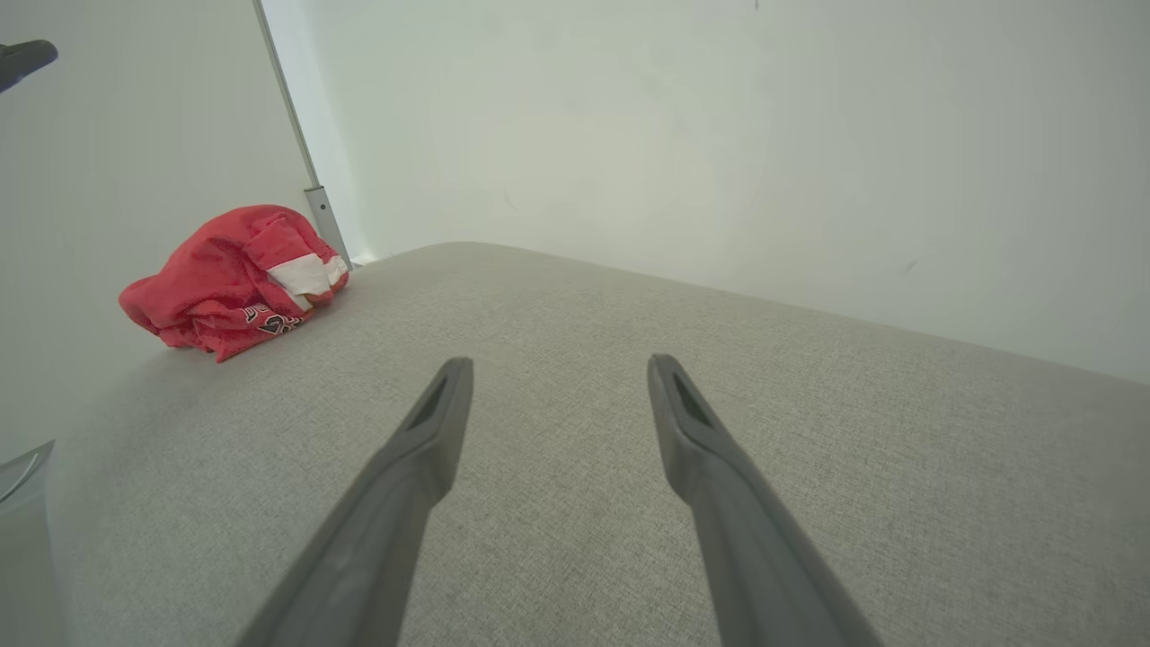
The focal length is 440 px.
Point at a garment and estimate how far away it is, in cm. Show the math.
Pixel: (234, 279)
Opposite edges: (167, 345), (312, 226)
Apparent span = √((312 - 167)² + (345 - 226)²) = 188 px
Actual span ≈ 17.1 cm
Depth = focal length × actual span / apparent span = 440 × 17.1 / 188 = 40.0 cm
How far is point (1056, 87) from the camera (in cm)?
32.2
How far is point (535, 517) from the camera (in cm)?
20.7
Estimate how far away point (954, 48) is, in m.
0.350
